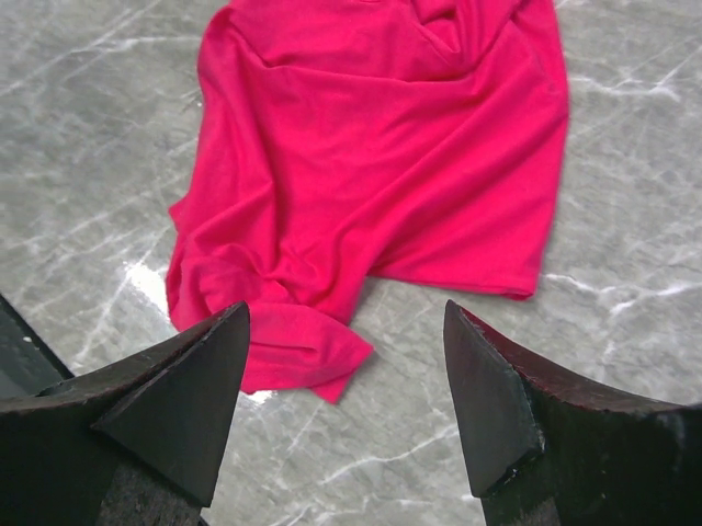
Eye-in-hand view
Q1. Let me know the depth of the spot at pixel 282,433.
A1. The camera is separated from the spot at pixel 282,433 by 0.331 metres.

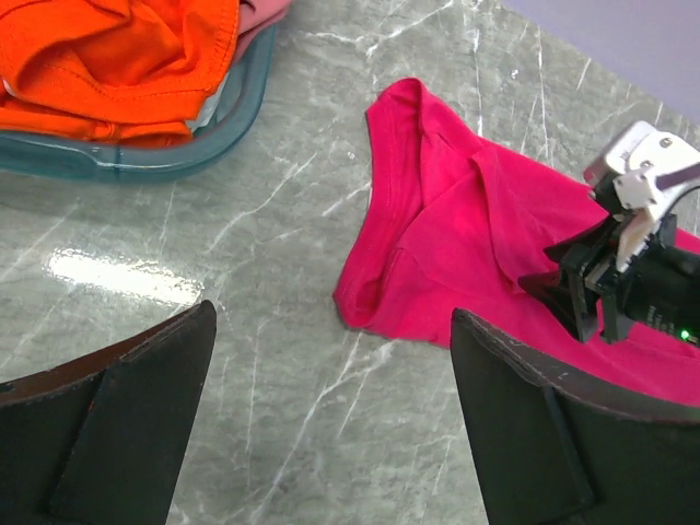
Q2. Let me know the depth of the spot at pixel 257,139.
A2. The camera is separated from the spot at pixel 257,139 by 0.362 metres.

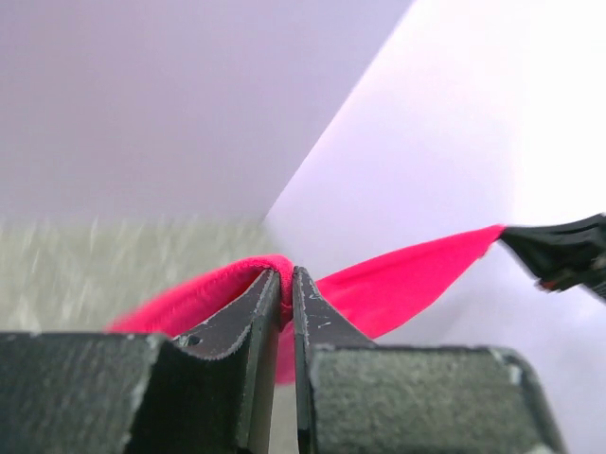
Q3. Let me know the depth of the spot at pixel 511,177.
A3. The camera is separated from the spot at pixel 511,177 by 0.743 metres.

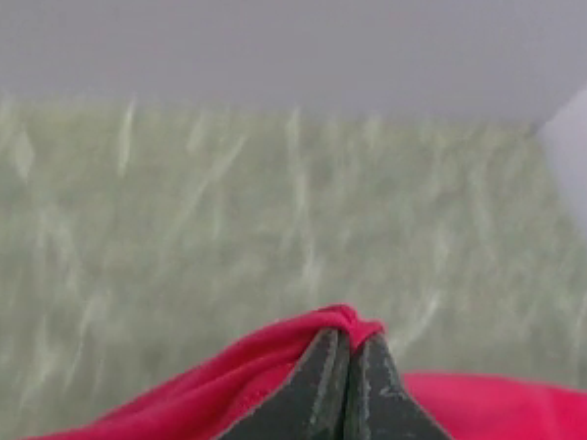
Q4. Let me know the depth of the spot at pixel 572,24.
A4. The camera is separated from the spot at pixel 572,24 by 0.717 metres.

